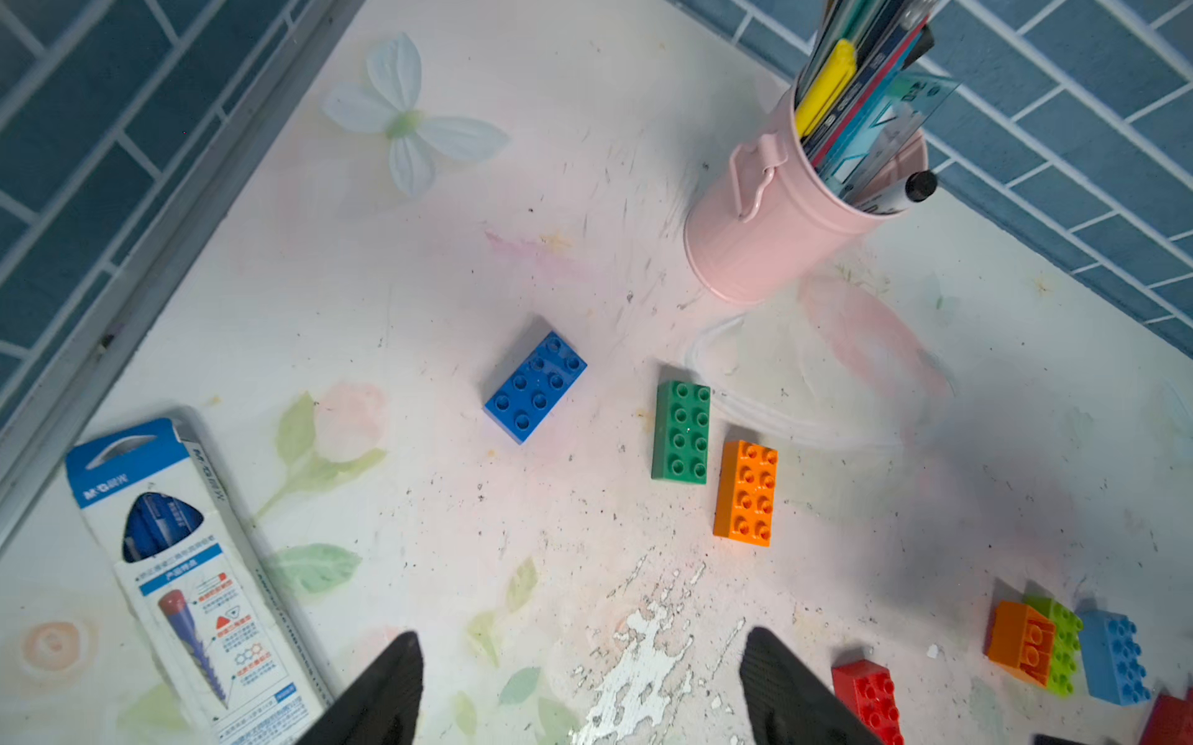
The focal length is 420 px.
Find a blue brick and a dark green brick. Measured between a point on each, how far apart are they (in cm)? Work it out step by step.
Blue brick: at (544, 376), depth ≈ 27.2 cm
Dark green brick: at (681, 410), depth ≈ 28.7 cm
Difference in the image plane ≈ 9.5 cm
Depth difference = 28.7 - 27.2 = 1.5 cm
Total distance = √(difference in the image plane² + depth difference²) = √(9.5² + 1.5²) = 9.6 cm
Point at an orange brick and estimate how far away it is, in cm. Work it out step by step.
Position in the image: (747, 461)
Edge pixels: (719, 489), (773, 496)
Size in pixels = √((773 - 719)² + (496 - 489)²) = 54 px
Physical size ≈ 3.8 cm
Depth = focal length · physical size / size in pixels = 420 · 3.8 / 54 = 29.6 cm
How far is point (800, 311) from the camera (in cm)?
35.8
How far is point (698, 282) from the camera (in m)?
0.337
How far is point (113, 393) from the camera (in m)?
0.234
